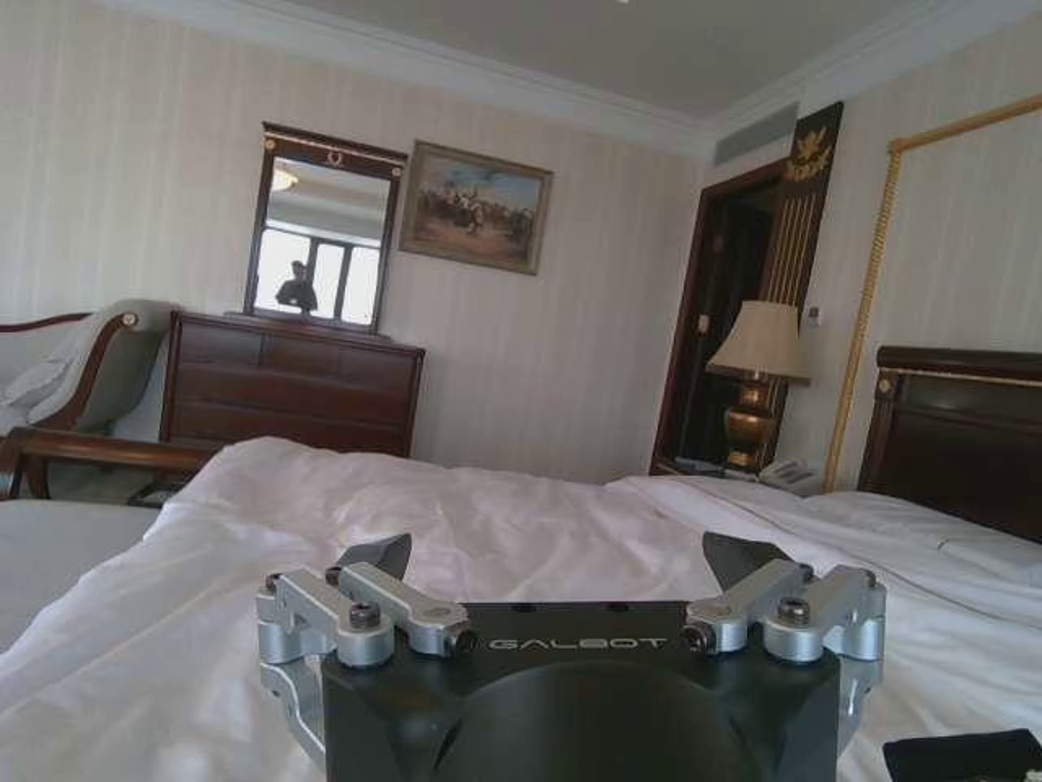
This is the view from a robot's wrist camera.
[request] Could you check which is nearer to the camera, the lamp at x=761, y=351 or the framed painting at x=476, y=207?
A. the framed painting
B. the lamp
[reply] B. the lamp
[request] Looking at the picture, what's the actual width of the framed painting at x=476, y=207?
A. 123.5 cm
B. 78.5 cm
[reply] B. 78.5 cm
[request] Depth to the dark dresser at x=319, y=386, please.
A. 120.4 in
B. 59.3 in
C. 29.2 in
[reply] A. 120.4 in
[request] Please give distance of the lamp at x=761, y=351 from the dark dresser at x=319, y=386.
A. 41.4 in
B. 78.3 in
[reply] B. 78.3 in
